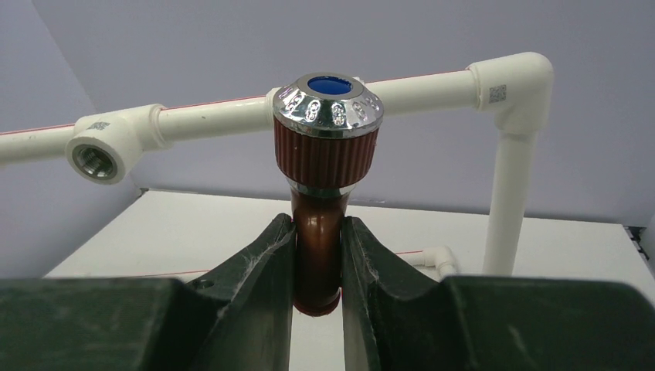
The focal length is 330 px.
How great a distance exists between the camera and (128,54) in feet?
2.313

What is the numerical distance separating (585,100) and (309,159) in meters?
0.571

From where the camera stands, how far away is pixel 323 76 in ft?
0.383

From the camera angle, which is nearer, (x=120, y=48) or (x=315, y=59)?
(x=315, y=59)

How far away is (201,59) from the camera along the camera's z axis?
0.658 meters

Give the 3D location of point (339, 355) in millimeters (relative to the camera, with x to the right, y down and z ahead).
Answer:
(21, 240, 466)

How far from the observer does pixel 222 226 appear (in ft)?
2.454

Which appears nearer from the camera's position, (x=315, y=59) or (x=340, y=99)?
(x=340, y=99)

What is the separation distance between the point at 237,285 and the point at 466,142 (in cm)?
59.6

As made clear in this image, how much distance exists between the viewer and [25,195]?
702mm

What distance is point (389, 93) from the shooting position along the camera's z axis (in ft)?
0.691

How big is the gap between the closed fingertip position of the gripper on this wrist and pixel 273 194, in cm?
68.2

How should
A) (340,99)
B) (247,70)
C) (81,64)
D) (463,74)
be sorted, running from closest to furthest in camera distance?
(340,99)
(463,74)
(247,70)
(81,64)

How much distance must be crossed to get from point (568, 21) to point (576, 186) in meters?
0.284

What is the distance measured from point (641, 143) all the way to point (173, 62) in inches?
33.16

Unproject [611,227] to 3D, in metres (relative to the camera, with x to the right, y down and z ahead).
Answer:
(0.500, 0.076, 0.575)

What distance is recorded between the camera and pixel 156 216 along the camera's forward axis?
2.684 feet

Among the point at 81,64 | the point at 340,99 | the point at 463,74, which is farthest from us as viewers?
the point at 81,64

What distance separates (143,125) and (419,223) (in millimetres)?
549

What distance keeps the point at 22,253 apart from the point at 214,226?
0.405 meters

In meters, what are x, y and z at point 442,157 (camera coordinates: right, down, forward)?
(0.221, -0.050, 0.626)

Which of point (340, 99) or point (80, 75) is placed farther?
point (80, 75)

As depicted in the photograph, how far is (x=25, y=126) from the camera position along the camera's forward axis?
694 millimetres

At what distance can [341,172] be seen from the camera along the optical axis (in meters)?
0.111

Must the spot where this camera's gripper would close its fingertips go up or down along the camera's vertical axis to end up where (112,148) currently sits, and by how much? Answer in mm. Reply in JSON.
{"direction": "up", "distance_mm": 41}

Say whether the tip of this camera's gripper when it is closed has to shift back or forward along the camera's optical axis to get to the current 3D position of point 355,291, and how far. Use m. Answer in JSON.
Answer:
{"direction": "back", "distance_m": 0.055}

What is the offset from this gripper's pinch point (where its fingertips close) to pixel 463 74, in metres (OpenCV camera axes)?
(0.089, -0.087, 0.058)
